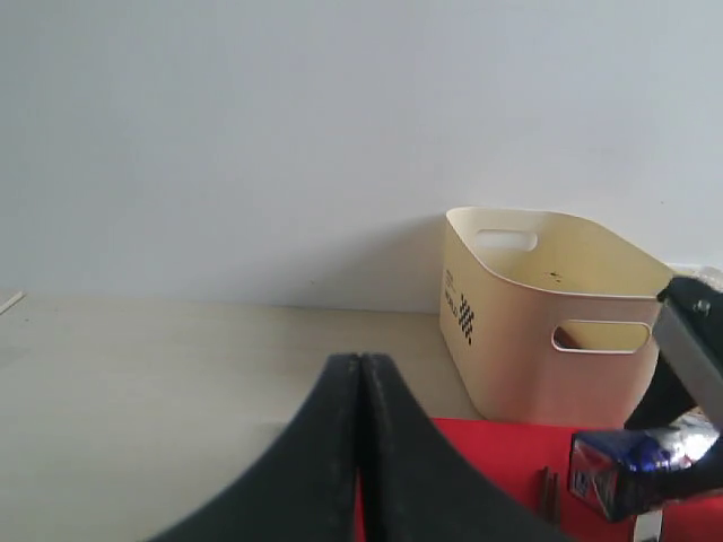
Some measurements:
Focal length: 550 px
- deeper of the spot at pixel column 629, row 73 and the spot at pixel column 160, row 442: spot at pixel column 629, row 73
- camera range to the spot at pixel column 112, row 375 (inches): 20.4
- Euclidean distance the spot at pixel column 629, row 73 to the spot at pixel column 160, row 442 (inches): 22.3
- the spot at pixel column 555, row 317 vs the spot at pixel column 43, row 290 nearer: spot at pixel column 555, row 317
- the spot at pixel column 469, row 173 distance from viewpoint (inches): 24.3
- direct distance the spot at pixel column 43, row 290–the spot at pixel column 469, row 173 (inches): 20.1
